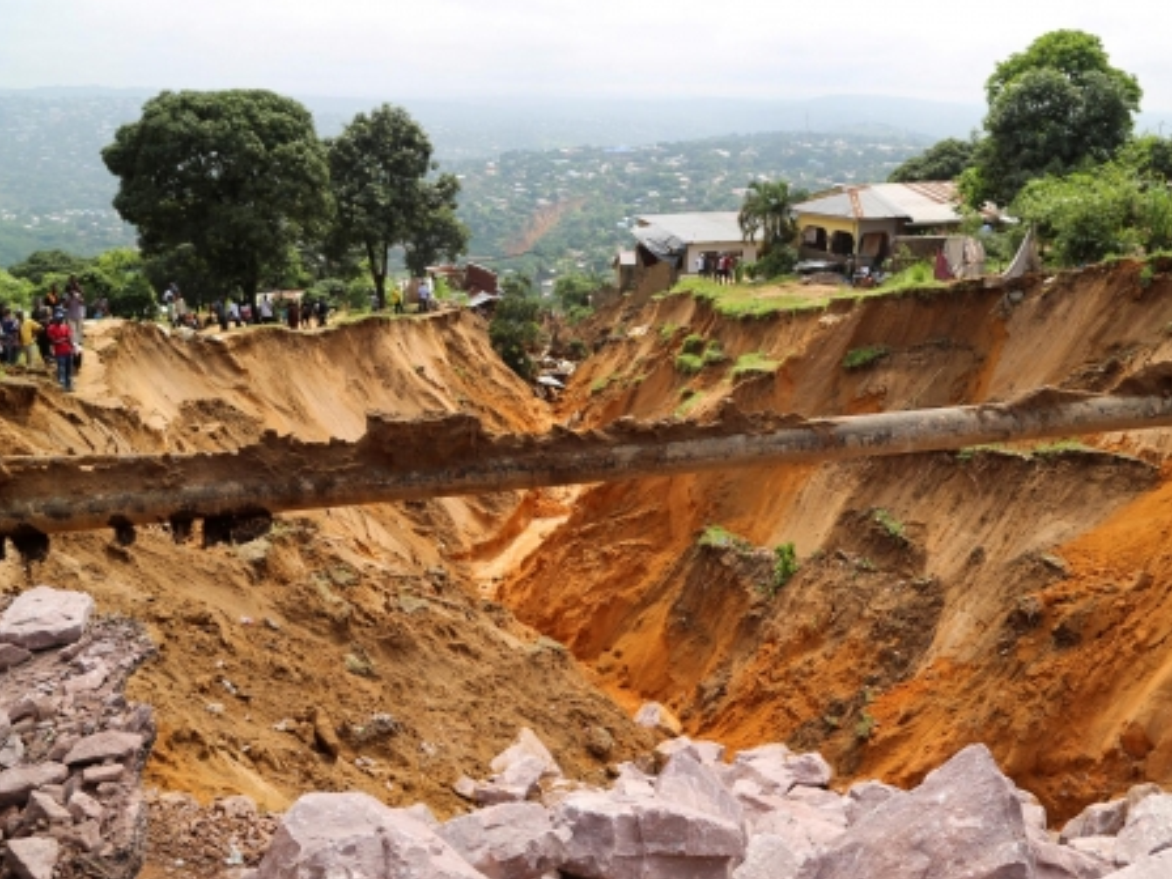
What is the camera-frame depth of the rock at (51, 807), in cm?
676.2
